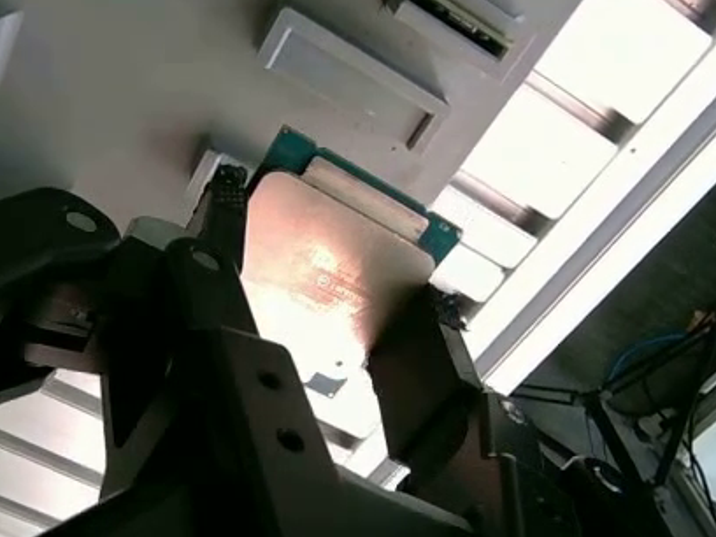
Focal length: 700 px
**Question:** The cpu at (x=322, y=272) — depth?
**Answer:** 15.0cm.

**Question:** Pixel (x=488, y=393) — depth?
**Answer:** 12.3cm.

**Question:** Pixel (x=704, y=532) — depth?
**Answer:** 106.4cm.

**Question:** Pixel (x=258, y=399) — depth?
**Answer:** 8.1cm.

